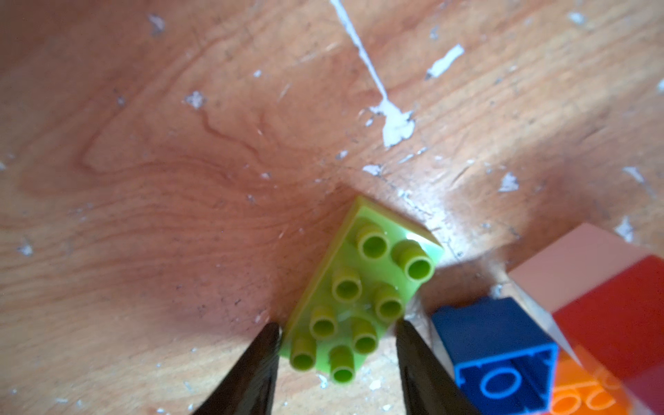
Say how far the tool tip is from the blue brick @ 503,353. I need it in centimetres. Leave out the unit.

5.7

